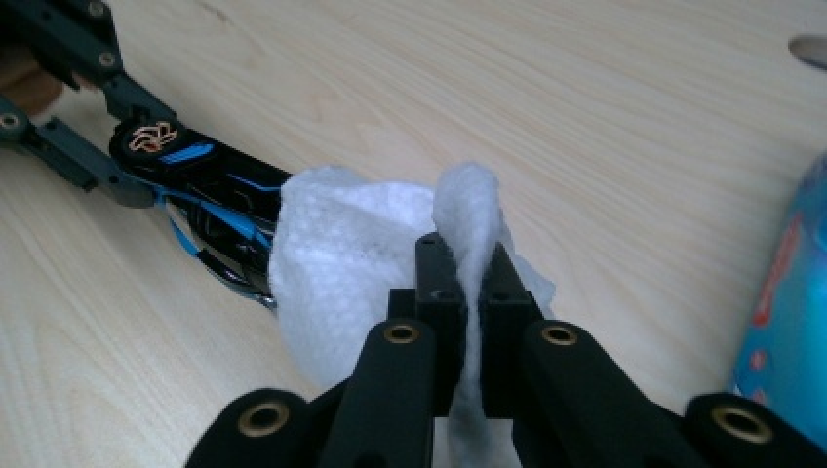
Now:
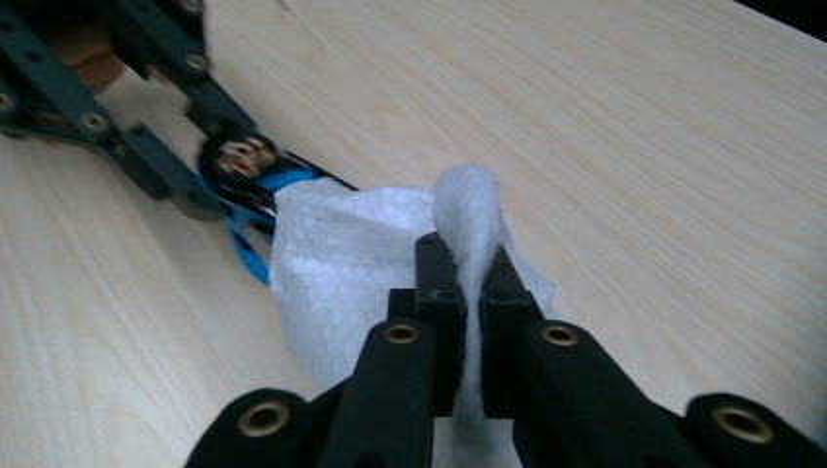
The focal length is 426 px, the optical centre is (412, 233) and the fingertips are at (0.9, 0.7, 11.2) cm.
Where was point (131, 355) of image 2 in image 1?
[89, 342]
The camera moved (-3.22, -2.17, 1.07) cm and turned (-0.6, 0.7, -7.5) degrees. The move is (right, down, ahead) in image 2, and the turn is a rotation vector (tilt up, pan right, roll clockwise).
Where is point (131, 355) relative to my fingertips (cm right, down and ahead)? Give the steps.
In image 1: (89, 342)
Lens distortion: small
Corrected for the turn = (89, 342) rotated by (0.6, -0.7, 7.5) degrees = (70, 295)
Shift in x = 70 − 131 = -61 px
Pixels from centre = 70 − 412 = -342 px
Depth = (focal length × move right − pixels from centre × move ahead) ÷ shift = (426 × (-3.22) − (-342) × 1.07) ÷ (-61) = (-1371.72 − (-365.94)) ÷ (-61) = -1005.78 ÷ (-61) = 16.5 cm
Right of the camera ≈ -11.1 cm
Down from the camera ≈ 4.8 cm
From the fingertips = (right, down, depth) − fingertips = (-11.1, 4.8, 16.5) − (0.9, 0.7, 11.2) = (-12.0, 4.1, 5.3) cm
Is that point where the fingertips would close? no
